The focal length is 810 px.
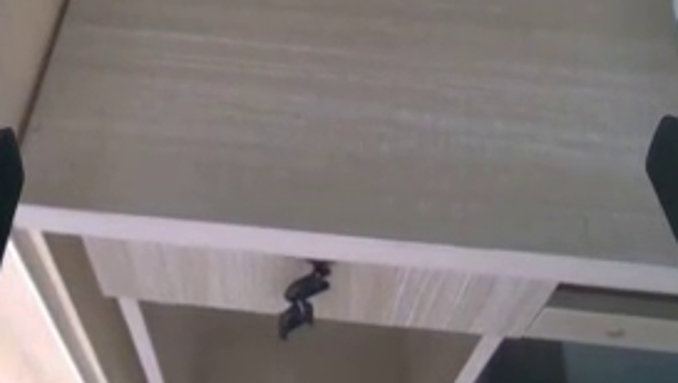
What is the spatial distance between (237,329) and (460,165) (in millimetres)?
624

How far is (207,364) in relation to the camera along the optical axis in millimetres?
1004

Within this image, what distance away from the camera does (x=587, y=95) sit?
1.676 feet

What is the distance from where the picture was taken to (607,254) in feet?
1.47

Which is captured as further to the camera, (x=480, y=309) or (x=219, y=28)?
(x=480, y=309)

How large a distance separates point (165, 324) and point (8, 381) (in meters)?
0.15

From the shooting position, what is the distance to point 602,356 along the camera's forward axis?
1205mm

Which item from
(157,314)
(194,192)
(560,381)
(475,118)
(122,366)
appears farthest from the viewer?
(560,381)

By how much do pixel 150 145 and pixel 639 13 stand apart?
12.98 inches

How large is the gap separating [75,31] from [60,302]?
0.21 meters

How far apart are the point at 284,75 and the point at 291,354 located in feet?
1.95

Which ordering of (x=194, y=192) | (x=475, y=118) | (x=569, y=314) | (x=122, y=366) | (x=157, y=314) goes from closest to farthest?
(x=194, y=192) < (x=475, y=118) < (x=569, y=314) < (x=157, y=314) < (x=122, y=366)

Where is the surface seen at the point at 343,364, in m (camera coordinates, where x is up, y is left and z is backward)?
(-0.215, -0.005, -1.025)

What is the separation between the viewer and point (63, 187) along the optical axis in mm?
437

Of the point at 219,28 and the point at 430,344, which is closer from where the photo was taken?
the point at 219,28

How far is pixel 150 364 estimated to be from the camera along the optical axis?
0.73m

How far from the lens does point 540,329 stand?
0.57m

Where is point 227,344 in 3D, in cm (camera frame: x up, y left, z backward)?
(-19.2, 14.0, -101.8)

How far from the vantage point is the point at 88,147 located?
45.2 centimetres

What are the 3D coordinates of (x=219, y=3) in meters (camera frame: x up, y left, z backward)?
(0.120, 0.077, -0.523)

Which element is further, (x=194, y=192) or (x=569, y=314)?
(x=569, y=314)

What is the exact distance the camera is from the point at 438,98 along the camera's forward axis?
498 millimetres

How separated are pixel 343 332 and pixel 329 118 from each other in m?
0.61
